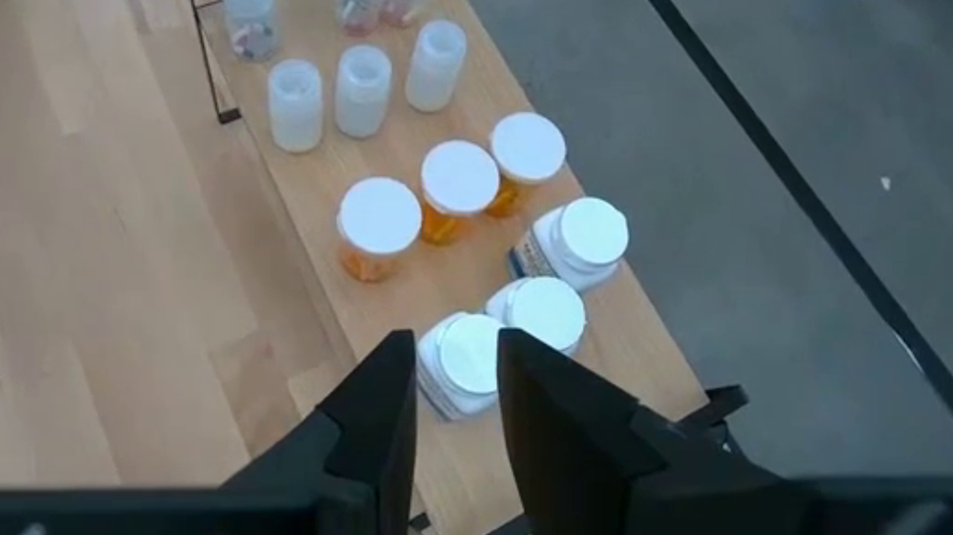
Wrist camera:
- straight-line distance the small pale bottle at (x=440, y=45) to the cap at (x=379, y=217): 13.4cm
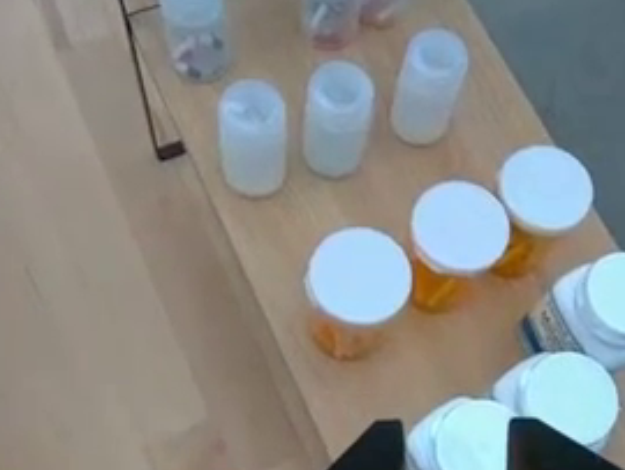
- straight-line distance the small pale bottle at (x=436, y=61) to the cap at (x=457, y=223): 10.0cm
